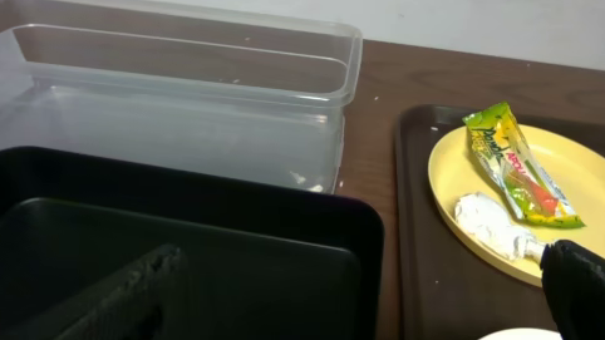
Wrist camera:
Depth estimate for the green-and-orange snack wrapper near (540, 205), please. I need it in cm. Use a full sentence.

The camera sees the green-and-orange snack wrapper near (540, 205) at a depth of 32 cm.

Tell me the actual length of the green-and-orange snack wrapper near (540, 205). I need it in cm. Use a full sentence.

The maximum extent of the green-and-orange snack wrapper near (540, 205) is roughly 12 cm.

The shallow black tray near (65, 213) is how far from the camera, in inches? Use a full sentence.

The shallow black tray near (65, 213) sits 11 in from the camera.

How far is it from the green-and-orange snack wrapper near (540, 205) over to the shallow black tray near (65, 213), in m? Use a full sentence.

distance from the green-and-orange snack wrapper near (540, 205) to the shallow black tray near (65, 213) is roughly 0.35 m

